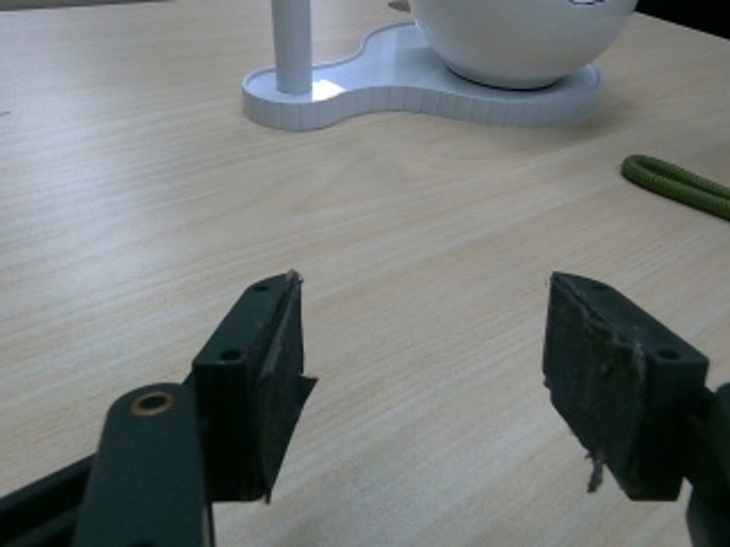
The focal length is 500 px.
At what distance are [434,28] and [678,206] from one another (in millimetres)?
163

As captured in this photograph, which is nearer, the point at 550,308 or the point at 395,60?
the point at 550,308

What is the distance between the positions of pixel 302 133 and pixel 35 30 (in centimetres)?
24.8

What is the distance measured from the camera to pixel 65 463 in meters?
0.124

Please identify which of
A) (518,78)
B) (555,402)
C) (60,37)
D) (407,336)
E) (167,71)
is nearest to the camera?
(555,402)

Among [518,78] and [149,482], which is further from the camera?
[518,78]

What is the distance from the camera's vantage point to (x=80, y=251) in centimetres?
18.5

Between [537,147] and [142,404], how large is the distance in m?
0.258

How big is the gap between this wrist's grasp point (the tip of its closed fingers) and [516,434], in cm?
5.3

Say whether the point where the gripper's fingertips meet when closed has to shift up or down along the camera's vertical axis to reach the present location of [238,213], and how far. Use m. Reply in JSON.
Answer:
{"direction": "up", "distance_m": 0.033}

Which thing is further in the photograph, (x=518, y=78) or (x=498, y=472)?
(x=518, y=78)

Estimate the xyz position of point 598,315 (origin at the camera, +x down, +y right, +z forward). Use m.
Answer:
(0.007, 0.039, 0.080)

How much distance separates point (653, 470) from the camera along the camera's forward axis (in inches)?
2.75

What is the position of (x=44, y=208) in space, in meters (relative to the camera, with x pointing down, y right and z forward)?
(-0.026, -0.128, 0.203)

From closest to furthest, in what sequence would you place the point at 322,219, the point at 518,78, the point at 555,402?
the point at 555,402, the point at 322,219, the point at 518,78

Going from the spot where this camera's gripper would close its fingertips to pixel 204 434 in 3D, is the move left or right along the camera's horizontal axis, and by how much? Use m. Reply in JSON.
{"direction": "left", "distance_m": 0.037}

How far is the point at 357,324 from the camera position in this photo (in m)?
0.165

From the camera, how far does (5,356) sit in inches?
5.81

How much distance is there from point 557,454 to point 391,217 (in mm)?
117

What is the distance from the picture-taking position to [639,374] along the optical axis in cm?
6.8

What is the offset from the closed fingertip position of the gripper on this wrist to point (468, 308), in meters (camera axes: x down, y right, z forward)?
(0.005, 0.022, 0.061)

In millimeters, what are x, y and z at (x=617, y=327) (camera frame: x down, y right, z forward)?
(8, 40, 76)

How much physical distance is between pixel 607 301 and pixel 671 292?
12.8 centimetres

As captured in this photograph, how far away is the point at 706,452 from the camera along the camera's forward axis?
6.3 centimetres

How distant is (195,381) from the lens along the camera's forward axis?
0.069m

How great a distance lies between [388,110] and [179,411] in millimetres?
260

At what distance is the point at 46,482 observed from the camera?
0.064 metres
